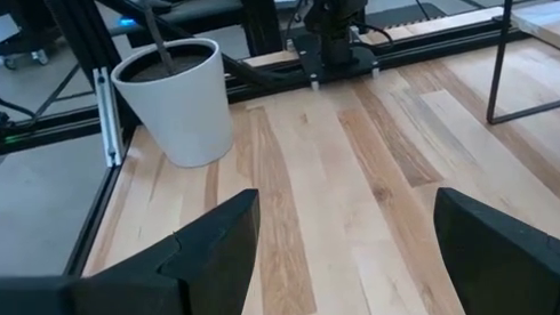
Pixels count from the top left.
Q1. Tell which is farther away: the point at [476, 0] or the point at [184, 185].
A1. point at [476, 0]

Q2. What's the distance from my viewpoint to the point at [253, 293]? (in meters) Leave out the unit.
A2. 0.348

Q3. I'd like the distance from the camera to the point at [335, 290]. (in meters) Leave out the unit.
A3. 0.332

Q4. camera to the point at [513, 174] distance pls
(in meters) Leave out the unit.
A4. 0.389

